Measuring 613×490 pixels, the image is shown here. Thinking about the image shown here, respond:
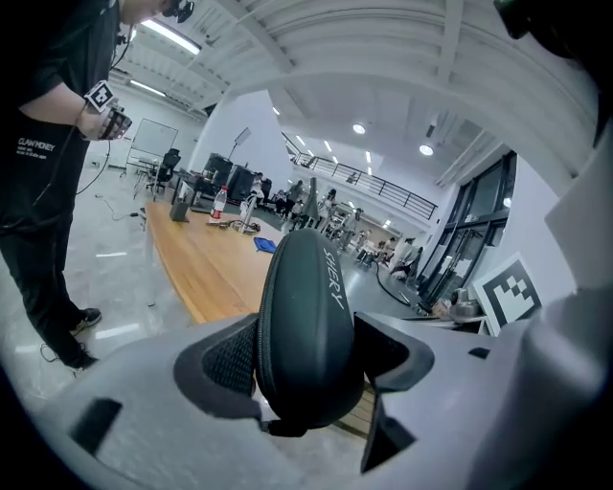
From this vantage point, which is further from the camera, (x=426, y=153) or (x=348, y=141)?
(x=348, y=141)

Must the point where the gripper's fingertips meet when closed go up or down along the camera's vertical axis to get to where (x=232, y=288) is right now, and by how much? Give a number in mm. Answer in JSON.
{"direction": "down", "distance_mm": 85}

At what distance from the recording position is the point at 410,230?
5654mm

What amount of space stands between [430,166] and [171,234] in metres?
7.635

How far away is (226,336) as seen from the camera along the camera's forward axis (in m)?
0.064

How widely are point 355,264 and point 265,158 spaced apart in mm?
4644

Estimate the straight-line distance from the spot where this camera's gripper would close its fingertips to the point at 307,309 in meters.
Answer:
0.025

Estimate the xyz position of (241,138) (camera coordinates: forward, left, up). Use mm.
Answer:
(2607, 1420, 2330)

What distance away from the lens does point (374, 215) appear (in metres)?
6.205

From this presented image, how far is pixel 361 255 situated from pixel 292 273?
473.5 centimetres

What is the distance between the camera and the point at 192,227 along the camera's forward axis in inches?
24.14

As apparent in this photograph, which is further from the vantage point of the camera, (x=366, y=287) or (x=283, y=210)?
(x=283, y=210)

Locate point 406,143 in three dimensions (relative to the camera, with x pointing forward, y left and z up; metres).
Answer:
(4.350, -3.948, 4.003)

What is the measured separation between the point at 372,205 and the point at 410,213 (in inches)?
69.32

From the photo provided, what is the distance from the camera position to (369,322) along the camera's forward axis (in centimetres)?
8.3

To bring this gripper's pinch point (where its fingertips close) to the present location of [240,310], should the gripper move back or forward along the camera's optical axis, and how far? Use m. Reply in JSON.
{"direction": "forward", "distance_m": 0.243}

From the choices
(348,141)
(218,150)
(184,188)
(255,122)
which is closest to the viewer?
(184,188)

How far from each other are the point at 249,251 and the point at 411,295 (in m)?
4.640

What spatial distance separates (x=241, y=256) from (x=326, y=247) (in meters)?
0.577

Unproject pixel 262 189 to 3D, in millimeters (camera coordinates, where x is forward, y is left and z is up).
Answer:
(4961, 1588, 2010)

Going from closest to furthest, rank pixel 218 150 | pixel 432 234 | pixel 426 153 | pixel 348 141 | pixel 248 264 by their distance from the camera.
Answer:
pixel 248 264 < pixel 218 150 < pixel 426 153 < pixel 432 234 < pixel 348 141

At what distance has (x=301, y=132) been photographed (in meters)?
5.995

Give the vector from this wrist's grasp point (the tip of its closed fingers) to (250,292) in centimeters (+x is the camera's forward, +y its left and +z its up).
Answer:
(32.7, 18.9, -10.3)

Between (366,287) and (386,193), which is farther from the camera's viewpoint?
(386,193)

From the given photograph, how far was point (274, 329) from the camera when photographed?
81mm

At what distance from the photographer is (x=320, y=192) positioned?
6.563 m

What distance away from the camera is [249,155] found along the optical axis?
12.648 ft
